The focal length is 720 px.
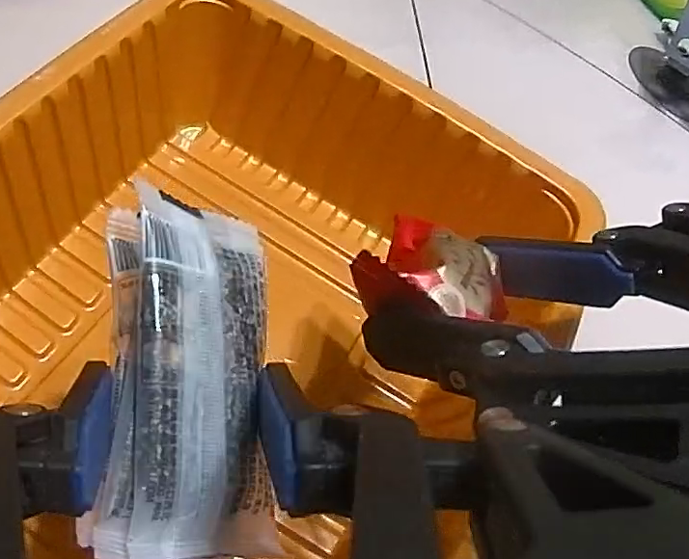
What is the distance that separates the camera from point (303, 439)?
113 mm

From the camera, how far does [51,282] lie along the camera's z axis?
266 mm

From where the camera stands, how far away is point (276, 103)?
0.319 meters

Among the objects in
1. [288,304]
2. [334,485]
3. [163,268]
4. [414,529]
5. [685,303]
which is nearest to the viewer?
[414,529]

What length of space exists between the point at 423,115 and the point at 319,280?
8.3 cm

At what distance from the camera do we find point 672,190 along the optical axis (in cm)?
44.6

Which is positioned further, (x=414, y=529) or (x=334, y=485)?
(x=334, y=485)

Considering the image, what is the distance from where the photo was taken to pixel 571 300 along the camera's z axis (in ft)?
0.704

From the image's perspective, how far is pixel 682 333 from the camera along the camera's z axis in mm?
373

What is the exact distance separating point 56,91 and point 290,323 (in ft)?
0.427

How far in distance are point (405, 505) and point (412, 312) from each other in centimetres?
11.6

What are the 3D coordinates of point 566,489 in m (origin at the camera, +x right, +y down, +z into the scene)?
(0.030, 0.028, 0.090)

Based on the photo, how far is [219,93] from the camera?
32.5 cm

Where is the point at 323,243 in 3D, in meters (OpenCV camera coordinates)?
(-0.009, -0.016, 0.322)

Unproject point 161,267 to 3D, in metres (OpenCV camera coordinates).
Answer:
(-0.038, -0.002, 0.148)

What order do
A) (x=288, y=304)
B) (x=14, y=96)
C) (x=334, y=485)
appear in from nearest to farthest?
1. (x=334, y=485)
2. (x=14, y=96)
3. (x=288, y=304)

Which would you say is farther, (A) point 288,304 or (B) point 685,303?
(A) point 288,304

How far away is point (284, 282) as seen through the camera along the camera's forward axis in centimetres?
30.3

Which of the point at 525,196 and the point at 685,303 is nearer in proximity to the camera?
the point at 685,303

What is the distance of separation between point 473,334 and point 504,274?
50mm

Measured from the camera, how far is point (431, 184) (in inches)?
12.37

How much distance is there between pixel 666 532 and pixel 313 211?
0.270 meters

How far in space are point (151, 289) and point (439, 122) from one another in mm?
185
